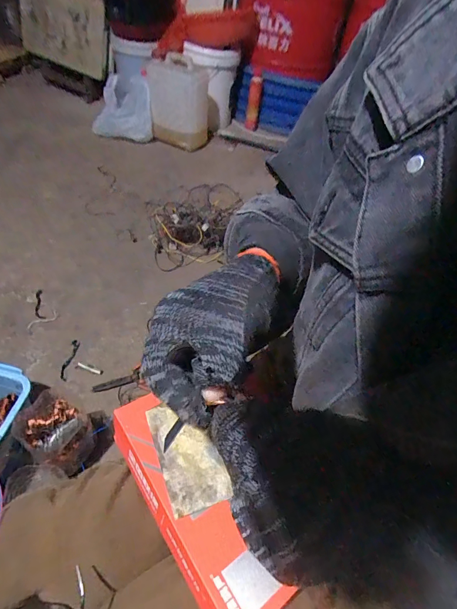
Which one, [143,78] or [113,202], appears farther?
[143,78]

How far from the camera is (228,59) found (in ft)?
4.602

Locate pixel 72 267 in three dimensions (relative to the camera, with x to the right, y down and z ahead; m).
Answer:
(-0.476, -0.112, 1.053)

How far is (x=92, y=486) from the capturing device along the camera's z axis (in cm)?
36.6

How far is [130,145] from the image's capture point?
1.519 metres

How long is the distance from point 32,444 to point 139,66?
1494 mm

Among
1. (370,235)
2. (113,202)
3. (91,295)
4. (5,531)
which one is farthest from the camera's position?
(113,202)

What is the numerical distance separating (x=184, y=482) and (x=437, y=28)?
1.178 ft

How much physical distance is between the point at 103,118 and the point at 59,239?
663mm

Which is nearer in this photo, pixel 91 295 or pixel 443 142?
pixel 443 142

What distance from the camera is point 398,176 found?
17.6 cm

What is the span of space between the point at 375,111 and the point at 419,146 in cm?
6.2

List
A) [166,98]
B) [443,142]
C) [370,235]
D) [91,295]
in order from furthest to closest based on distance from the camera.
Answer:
[166,98] → [91,295] → [370,235] → [443,142]

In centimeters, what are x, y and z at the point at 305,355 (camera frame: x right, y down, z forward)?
(7.1, 4.7, 31.9)

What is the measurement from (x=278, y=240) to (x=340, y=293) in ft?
0.329

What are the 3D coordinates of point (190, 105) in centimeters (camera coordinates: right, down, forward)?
(-17.7, -92.7, 160.9)

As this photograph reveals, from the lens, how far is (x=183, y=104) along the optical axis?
157.3cm

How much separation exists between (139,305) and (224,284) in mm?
817

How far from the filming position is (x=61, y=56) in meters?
1.565

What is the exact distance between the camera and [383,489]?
195 millimetres

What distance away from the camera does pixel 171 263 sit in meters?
1.135

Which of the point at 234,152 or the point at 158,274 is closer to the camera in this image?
the point at 158,274

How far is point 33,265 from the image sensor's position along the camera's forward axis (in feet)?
3.479
